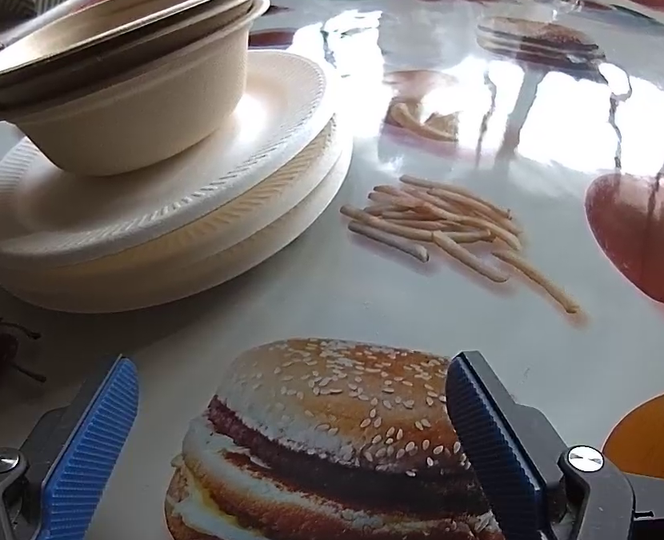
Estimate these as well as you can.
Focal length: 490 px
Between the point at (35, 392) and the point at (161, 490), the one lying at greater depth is the point at (35, 392).
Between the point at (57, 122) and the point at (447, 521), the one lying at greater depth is the point at (57, 122).
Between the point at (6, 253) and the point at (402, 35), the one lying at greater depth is the point at (402, 35).
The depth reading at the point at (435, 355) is 5.7 in.
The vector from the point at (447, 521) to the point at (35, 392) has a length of 5.2 in.
